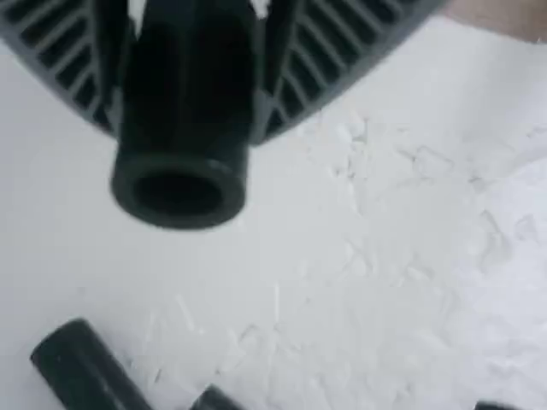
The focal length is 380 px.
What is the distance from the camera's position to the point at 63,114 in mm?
234

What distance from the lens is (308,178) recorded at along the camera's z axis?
24.1 centimetres

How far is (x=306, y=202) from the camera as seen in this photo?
24.3cm

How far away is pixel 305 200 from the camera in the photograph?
0.797 ft

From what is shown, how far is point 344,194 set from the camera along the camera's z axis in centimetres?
24.2

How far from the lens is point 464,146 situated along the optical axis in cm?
23.5

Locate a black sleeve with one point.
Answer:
[181, 171]

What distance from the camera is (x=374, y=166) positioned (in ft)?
0.78

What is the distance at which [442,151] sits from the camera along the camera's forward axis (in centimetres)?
23.6
